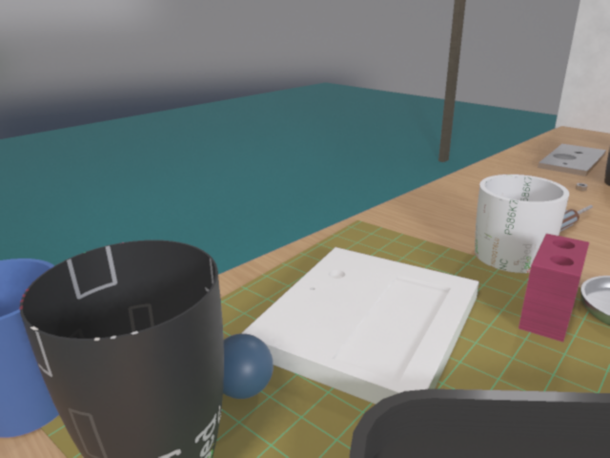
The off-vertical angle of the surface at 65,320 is 2°.
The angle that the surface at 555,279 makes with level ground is 90°.
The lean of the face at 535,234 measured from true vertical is 3°.
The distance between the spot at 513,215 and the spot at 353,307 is 18.0 centimetres.
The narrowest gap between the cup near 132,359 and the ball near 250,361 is 1.4 centimetres.
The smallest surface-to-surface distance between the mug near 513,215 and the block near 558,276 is 3.1 centimetres.
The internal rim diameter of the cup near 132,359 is 8.8 centimetres.
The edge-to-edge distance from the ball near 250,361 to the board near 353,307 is 1.0 centimetres.
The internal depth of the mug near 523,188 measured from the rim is 7.1 centimetres.
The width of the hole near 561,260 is 1.7 centimetres.
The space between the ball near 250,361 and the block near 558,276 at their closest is 20.4 centimetres.
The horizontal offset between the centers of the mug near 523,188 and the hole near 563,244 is 9.3 centimetres.
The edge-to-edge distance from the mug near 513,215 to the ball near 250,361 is 25.8 centimetres.
